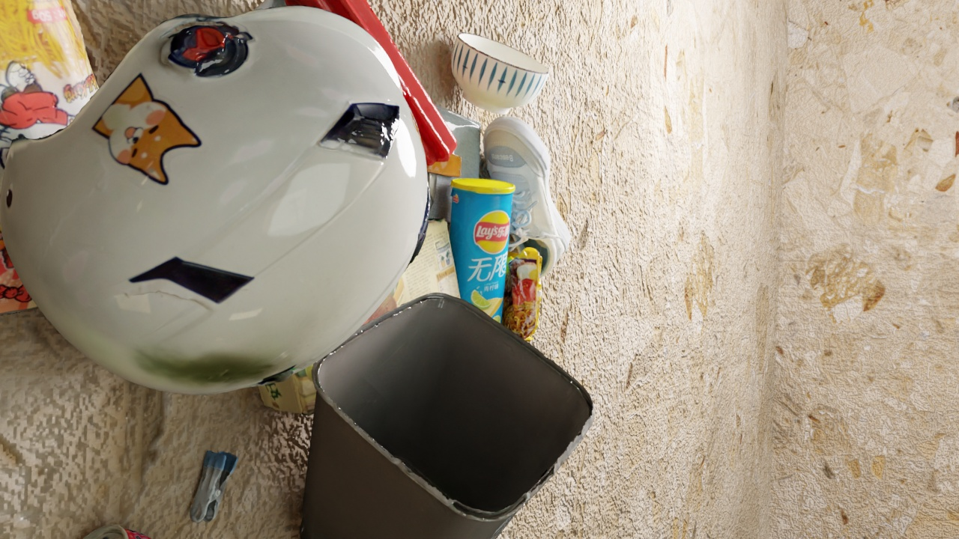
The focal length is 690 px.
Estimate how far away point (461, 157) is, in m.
0.778
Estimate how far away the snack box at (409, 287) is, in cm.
66.8
